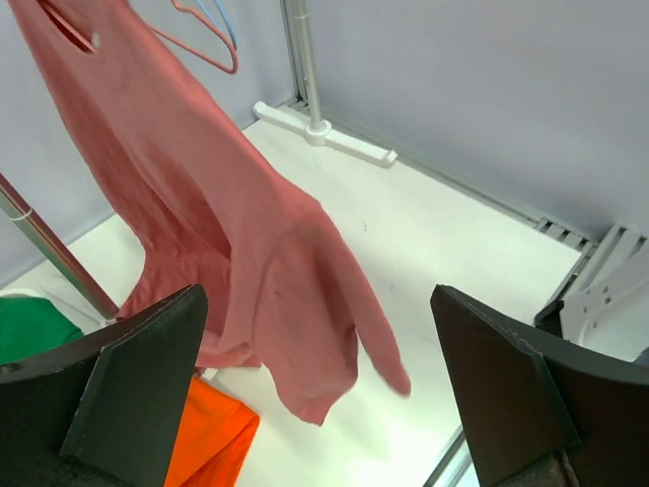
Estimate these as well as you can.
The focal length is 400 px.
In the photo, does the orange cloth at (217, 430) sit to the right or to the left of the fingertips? left
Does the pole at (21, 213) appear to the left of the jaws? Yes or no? yes
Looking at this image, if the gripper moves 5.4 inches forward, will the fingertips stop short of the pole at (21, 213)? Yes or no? yes
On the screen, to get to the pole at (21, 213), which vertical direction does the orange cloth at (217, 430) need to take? up
